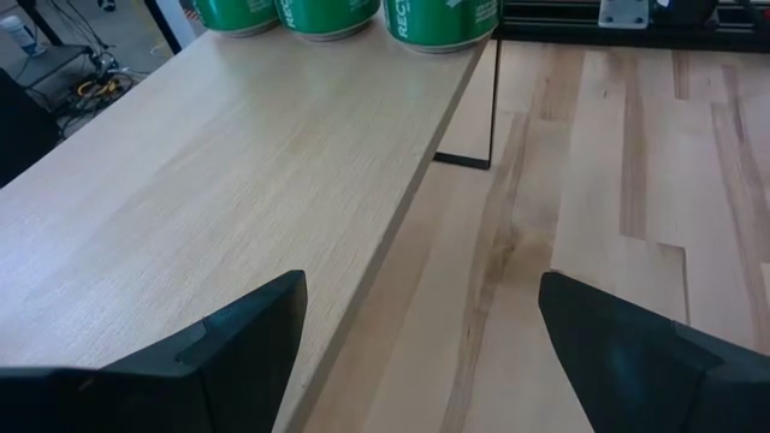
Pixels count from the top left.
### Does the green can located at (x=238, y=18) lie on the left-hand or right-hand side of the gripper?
Left.

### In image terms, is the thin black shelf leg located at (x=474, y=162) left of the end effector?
No.

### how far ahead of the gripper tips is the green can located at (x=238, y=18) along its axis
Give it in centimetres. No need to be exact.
17 cm.

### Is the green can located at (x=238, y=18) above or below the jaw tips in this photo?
Above.

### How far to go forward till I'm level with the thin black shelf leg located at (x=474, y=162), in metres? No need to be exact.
0.26 m.

